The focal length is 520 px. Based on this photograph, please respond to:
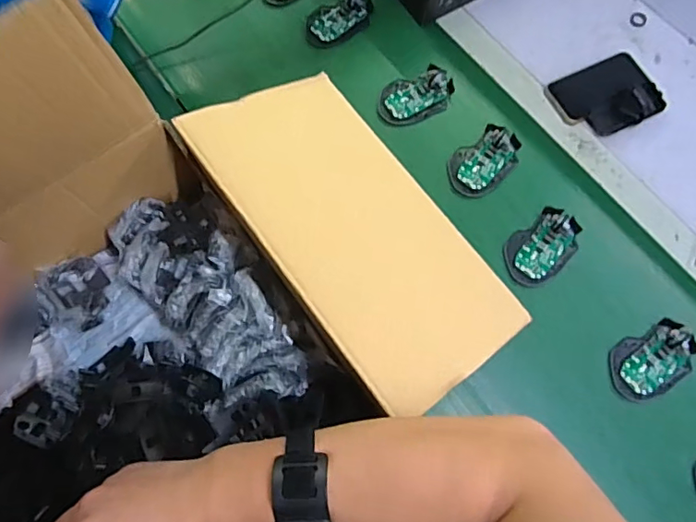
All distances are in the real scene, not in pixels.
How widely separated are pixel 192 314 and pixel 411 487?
29.3 centimetres

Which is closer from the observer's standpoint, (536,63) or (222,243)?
(222,243)

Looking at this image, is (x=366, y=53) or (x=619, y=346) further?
(x=366, y=53)

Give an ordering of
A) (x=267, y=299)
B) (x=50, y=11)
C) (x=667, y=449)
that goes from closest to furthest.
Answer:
(x=50, y=11)
(x=267, y=299)
(x=667, y=449)

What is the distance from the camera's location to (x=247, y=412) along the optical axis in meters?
0.497

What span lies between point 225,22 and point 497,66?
420 millimetres

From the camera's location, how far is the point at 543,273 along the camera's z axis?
0.682 m

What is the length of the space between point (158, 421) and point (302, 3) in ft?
2.168

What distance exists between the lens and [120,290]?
57.9 cm

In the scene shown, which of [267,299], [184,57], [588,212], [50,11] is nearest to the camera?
[50,11]

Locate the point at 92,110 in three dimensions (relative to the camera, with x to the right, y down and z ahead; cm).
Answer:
(-20.7, -12.2, 42.4)

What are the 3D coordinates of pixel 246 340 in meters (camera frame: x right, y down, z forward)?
(-0.100, 0.079, 0.515)

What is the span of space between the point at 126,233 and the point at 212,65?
0.349 meters

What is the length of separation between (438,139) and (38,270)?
52.9cm

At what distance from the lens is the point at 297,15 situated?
0.815 m

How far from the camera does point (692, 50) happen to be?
80.2 centimetres

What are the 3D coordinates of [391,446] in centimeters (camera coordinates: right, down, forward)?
(2.8, 12.0, 33.8)

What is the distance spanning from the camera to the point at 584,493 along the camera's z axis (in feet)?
0.958

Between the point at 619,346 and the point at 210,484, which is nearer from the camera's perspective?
the point at 210,484

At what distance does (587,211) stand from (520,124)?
0.525 ft

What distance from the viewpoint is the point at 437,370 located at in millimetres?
439

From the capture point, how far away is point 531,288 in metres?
0.682

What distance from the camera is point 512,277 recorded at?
68.5 centimetres
